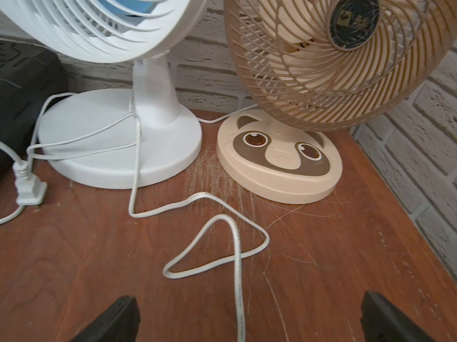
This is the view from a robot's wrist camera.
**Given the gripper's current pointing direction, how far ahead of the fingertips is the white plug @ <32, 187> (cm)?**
~14.1cm

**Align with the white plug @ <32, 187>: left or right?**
Left

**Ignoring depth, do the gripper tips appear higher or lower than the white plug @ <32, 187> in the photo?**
Lower

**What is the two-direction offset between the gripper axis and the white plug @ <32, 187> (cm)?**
Left: 22.3cm; down: 2.7cm

